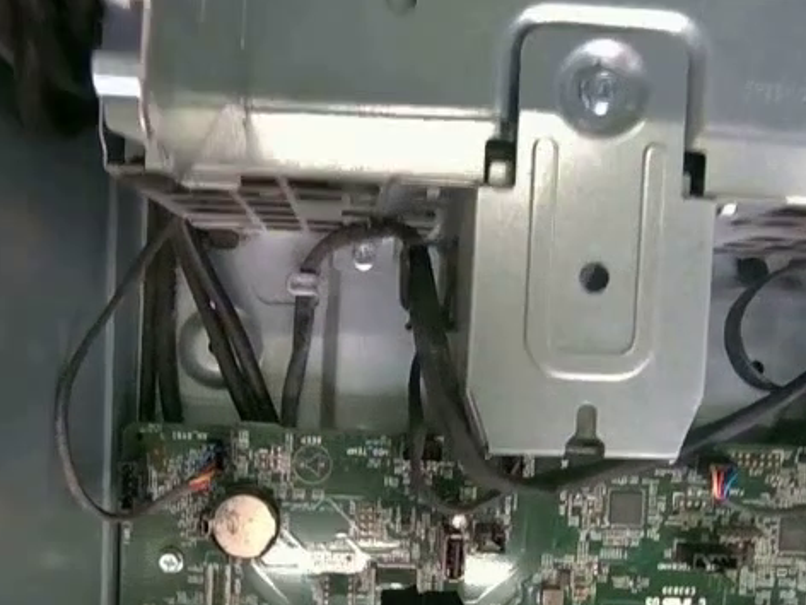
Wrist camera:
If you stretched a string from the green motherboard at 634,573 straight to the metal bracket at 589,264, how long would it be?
133 mm or so.
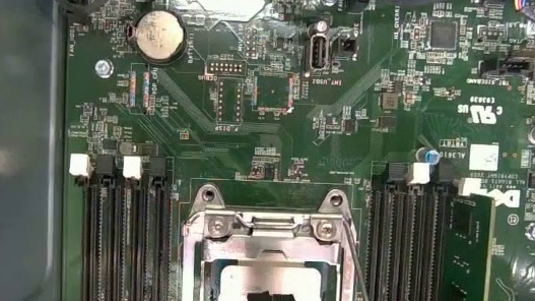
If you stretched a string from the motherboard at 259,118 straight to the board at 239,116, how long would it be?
9 mm or so.
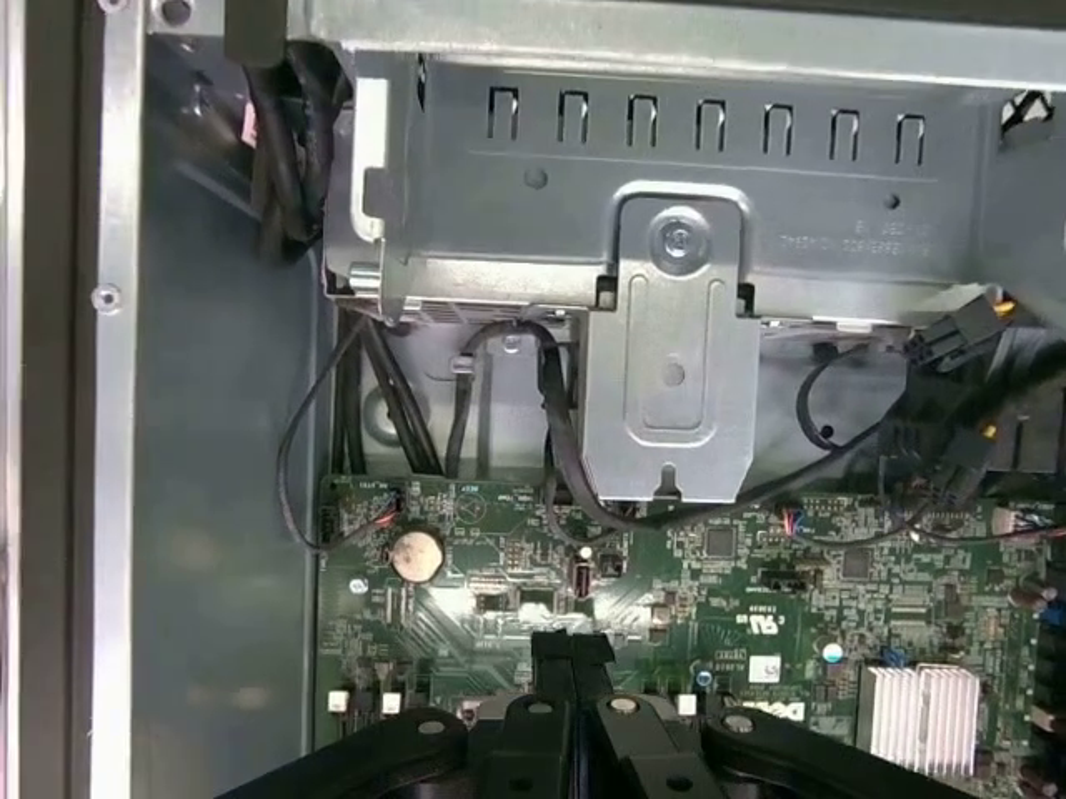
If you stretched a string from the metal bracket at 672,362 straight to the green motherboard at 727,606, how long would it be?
137 mm or so.
